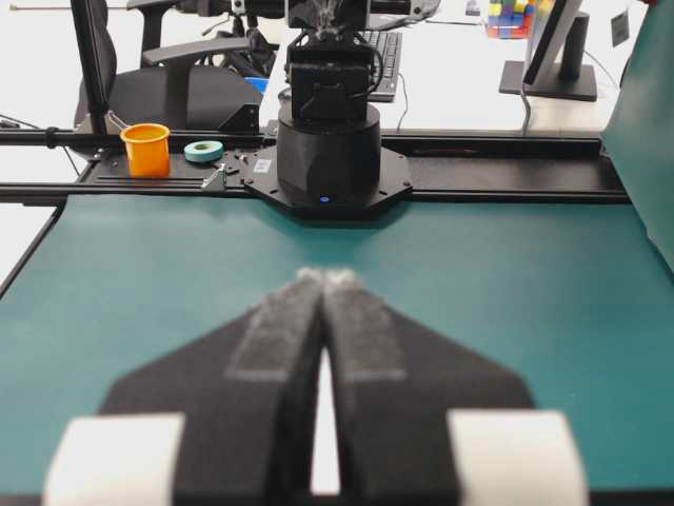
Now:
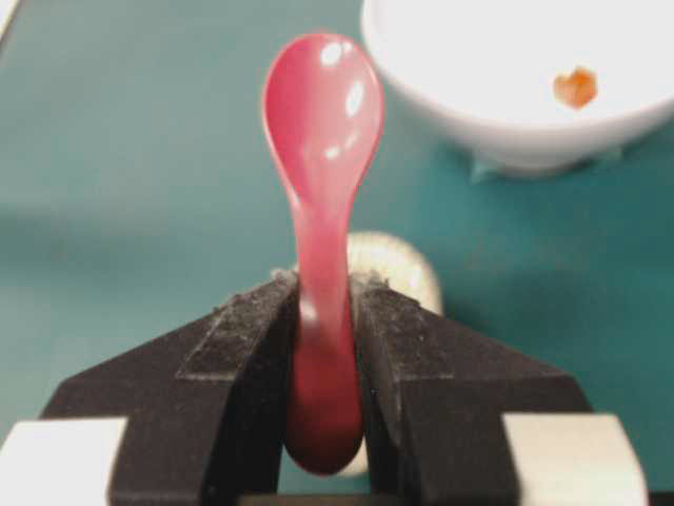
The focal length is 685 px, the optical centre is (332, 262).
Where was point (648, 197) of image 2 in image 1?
out of view
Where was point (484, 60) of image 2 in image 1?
[325, 449]
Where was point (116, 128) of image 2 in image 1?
[40, 438]
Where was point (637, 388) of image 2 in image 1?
out of view
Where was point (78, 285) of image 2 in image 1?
out of view
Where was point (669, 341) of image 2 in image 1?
out of view
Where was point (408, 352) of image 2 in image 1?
on the gripper
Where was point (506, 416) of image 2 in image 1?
on the gripper
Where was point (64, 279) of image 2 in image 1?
out of view
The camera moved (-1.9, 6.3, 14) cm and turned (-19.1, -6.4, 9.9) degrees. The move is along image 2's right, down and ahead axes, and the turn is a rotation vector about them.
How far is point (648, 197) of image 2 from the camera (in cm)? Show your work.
In image 1: out of view, so can't triangulate
Estimated depth ≈ 29.7 cm
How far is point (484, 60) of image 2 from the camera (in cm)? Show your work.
In image 1: (325, 449)
Lens distortion: small
Corrected for the turn = (325, 449) rotated by (19.1, 6.4, -9.9) degrees = (413, 209)
Parallax in y = 209 − 60 = 149 px
Pixels from centre = 209 − 262 = -53 px
Depth = (focal length × move down − pixels from centre × move ahead) ÷ parallax = (685 × 6.3 − (-53) × 14) ÷ 149 = (4315.5 − (-742)) ÷ 149 = 5057.5 ÷ 149 = 33.9 cm
